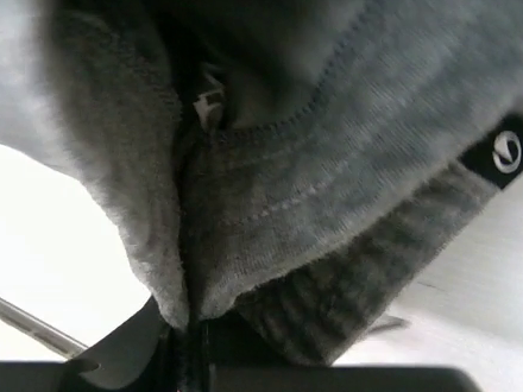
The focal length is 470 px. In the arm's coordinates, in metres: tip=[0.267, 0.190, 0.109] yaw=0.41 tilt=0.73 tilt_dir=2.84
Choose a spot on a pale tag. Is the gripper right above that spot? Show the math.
Pale tag: pixel (209, 110)
Where the gripper would land: (316, 188)
Error right in the picture ≈ -0.022 m
Error up in the picture ≈ 0.044 m
Picture right, in the arm's axes = (cos(yaw), sin(yaw)) = (cos(0.41), sin(0.41)) = (0.917, 0.399)
Picture up, in the arm's axes = (-sin(yaw), cos(yaw)) = (-0.399, 0.917)
Move = error right × picture right + error up × picture up = -0.022 × (0.917, 0.399) + 0.044 × (-0.399, 0.917) = (-0.038, 0.032) m
Target = tip + move = (0.267, 0.190) + (-0.038, 0.032) = (0.229, 0.222) m
Distance to move = √((-0.038)² + 0.032²) = 0.050 m
Lined up (within 0.02 m)? 0.050 ≥ 0.02, so no
